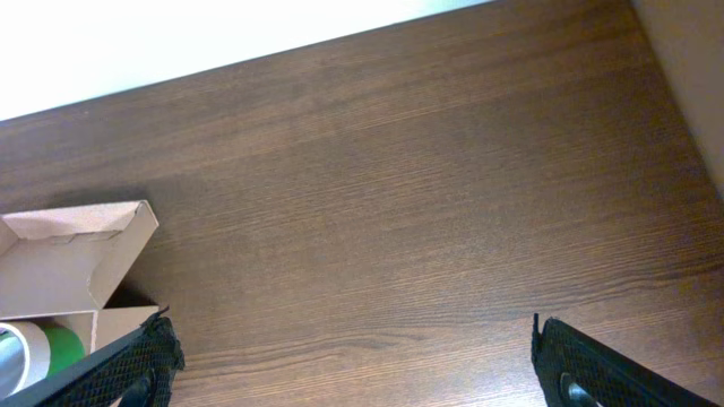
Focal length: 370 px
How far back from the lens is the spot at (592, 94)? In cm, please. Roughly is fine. Roughly 48 centimeters
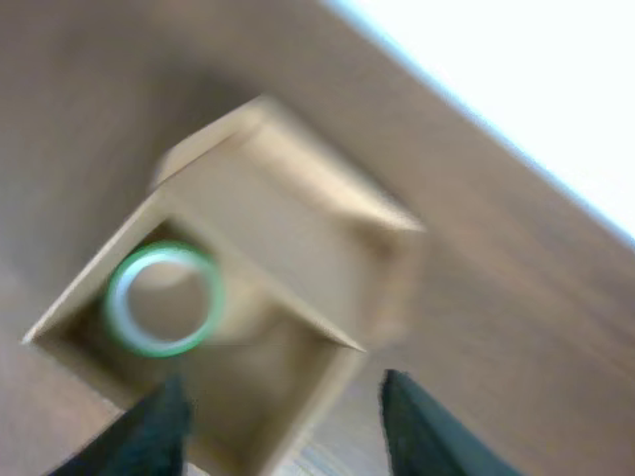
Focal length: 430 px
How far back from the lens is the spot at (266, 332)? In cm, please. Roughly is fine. Roughly 39 centimeters
